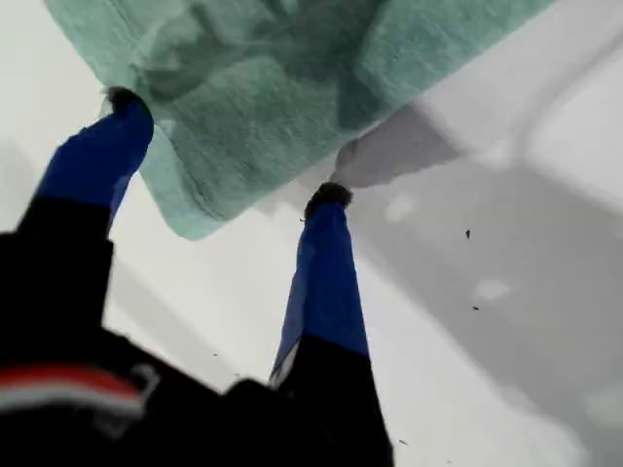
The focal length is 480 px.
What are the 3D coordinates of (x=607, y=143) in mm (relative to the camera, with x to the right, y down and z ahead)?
(69, -21, 111)

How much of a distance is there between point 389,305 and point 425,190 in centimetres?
4.9

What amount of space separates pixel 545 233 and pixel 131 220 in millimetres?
157

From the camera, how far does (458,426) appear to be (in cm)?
19.2

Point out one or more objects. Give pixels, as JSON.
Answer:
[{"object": "tshirt", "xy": [264, 88]}]

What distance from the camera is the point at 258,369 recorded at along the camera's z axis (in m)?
0.229

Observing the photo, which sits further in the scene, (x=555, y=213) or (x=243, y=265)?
(x=243, y=265)

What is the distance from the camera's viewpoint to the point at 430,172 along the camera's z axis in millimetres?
135

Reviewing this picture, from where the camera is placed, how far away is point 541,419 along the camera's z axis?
0.171 m

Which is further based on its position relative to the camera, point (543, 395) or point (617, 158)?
point (543, 395)

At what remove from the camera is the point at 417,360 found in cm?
17.9

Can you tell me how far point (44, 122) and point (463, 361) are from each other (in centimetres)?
18.2

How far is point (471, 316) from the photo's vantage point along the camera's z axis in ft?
0.512

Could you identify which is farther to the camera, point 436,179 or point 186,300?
point 186,300

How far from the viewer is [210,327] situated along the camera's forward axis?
22.4 centimetres

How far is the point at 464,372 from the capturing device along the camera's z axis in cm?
17.2

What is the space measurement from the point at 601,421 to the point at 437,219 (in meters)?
0.091

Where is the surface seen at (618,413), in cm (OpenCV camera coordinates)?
(10.0, 5.8, 15.5)
